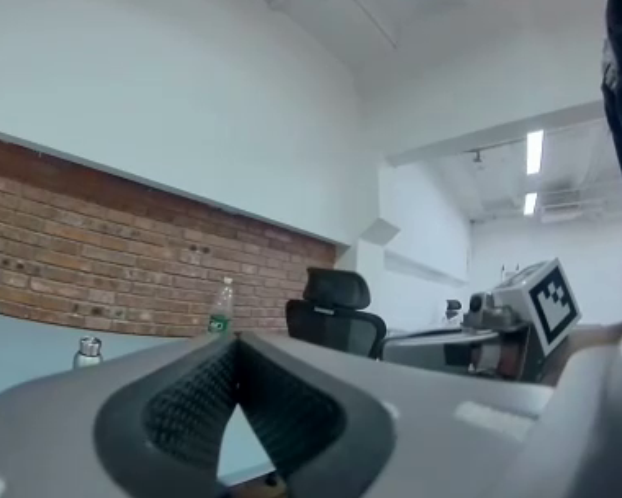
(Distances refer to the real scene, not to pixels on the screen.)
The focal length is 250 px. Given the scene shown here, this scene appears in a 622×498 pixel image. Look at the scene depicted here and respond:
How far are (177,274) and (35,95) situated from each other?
0.933 metres

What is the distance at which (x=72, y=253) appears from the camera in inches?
25.68

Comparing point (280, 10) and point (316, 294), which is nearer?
point (316, 294)

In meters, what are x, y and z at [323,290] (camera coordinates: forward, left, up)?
(1.120, -0.056, -0.183)

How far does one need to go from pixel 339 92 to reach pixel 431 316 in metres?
3.163

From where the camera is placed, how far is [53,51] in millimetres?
414

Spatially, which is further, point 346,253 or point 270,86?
point 346,253

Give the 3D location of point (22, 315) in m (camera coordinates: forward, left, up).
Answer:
(0.500, 0.990, -0.290)

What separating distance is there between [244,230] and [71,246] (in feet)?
2.701

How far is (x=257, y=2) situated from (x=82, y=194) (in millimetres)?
1691

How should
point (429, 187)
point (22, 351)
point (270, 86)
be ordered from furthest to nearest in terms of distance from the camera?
point (429, 187)
point (270, 86)
point (22, 351)

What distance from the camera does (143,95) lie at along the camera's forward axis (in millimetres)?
724

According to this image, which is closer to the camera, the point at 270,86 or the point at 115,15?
the point at 115,15

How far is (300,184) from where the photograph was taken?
1402mm

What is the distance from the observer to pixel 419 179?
9.954ft

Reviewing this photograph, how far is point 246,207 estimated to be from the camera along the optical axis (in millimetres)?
1119

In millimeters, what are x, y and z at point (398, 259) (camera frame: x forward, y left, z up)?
(2523, -861, -111)

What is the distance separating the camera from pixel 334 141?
1694mm

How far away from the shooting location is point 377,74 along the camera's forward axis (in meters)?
1.895

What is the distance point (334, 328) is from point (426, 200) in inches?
104.54

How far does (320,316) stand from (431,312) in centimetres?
303.4

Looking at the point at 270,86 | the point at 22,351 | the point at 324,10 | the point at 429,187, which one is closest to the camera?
the point at 22,351

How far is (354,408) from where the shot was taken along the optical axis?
0.210 feet
